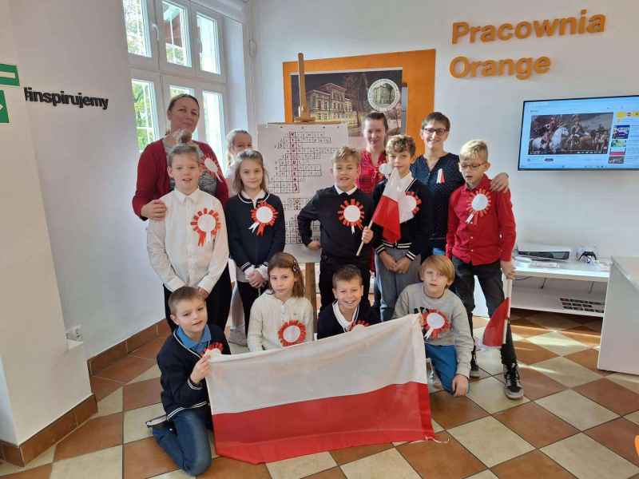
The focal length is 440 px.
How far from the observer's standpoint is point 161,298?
3262 mm

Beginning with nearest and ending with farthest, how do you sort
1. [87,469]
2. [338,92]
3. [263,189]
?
1. [87,469]
2. [263,189]
3. [338,92]

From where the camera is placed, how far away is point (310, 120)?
2.97m

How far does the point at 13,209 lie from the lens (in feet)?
5.99

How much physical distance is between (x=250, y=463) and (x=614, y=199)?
3.30 metres

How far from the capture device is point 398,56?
3.81 meters

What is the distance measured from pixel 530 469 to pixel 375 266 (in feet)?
4.20

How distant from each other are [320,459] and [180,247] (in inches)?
47.4

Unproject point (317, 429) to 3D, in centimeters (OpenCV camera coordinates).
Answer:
(-1, 86, 196)

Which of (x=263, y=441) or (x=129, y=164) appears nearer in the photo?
(x=263, y=441)

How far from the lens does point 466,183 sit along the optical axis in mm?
2463

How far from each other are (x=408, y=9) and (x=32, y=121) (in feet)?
9.83

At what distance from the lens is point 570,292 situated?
142 inches

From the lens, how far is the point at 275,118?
4.33 meters

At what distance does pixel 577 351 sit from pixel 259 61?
3.65 m

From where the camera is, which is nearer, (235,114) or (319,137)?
(319,137)

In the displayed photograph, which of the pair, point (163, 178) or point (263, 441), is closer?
point (263, 441)

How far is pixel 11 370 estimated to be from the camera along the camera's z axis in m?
1.84

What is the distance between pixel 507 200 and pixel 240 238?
146 cm

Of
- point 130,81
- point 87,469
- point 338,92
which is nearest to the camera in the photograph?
point 87,469

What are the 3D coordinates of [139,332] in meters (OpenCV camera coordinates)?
(-1.26, 0.65, 3.05)

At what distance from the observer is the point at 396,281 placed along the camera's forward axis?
257cm

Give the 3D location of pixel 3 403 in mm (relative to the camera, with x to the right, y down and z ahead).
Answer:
(-1345, 699, 1856)
